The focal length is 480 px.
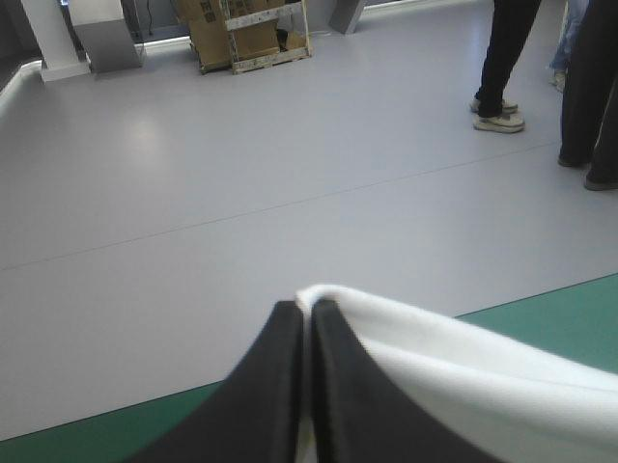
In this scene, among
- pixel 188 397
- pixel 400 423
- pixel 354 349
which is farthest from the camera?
pixel 188 397

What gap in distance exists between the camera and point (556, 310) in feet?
2.230

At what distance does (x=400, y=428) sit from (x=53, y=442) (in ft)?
2.159

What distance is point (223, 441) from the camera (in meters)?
0.062

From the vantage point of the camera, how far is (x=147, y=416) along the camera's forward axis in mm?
601

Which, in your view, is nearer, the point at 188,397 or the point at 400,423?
the point at 400,423

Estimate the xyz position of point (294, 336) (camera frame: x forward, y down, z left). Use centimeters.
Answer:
(9.7, 2.6, 0.2)

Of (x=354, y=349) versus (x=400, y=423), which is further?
(x=354, y=349)

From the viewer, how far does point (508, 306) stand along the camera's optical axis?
0.697 meters

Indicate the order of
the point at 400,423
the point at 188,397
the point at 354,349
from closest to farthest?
1. the point at 400,423
2. the point at 354,349
3. the point at 188,397

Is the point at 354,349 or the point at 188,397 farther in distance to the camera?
the point at 188,397

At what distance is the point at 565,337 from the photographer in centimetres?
63.8

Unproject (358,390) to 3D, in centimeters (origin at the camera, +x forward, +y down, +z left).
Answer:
(7.7, 2.9, -0.9)

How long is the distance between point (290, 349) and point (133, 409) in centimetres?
60.8

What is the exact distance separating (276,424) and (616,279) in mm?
805

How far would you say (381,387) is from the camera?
0.078 metres

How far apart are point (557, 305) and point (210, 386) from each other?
49.6 cm

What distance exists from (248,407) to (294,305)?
0.041 metres

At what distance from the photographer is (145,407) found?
0.613m

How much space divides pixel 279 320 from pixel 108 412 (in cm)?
61.2

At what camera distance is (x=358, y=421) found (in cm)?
6.8

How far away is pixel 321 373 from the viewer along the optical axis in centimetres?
8.9

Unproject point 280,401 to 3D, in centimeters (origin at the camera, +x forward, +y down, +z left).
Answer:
(7.4, 3.0, 0.4)
